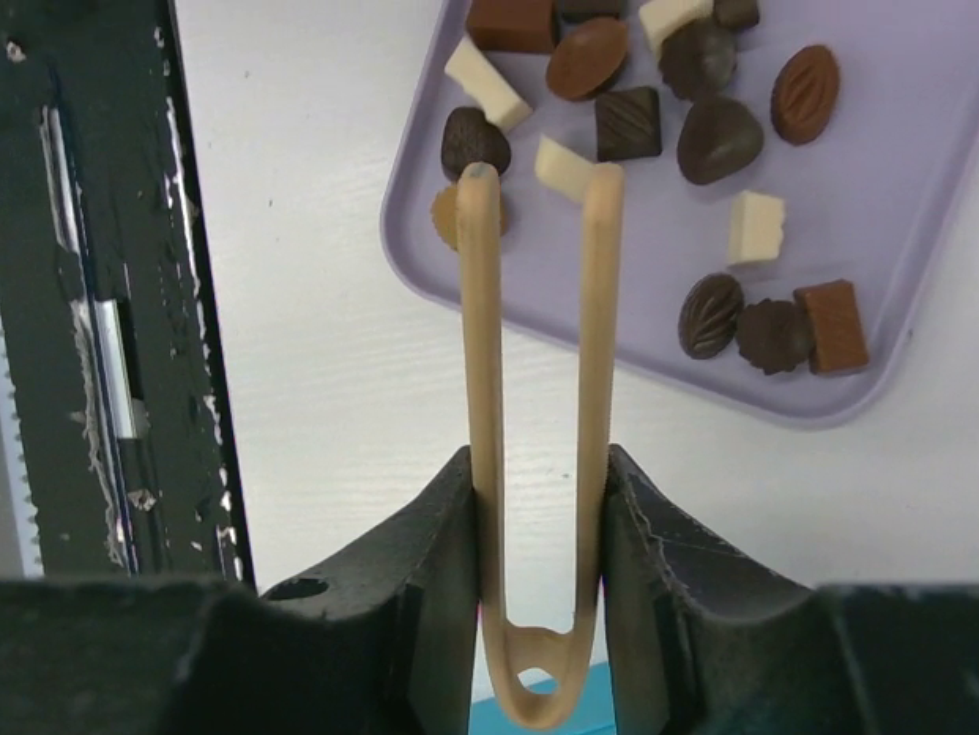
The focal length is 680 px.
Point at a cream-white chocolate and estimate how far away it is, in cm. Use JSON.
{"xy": [470, 70], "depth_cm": 27.8}
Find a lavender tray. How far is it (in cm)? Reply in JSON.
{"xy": [864, 185], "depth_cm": 27.1}
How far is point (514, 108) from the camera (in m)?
0.28
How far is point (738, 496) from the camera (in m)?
0.29
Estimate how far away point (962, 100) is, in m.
0.26
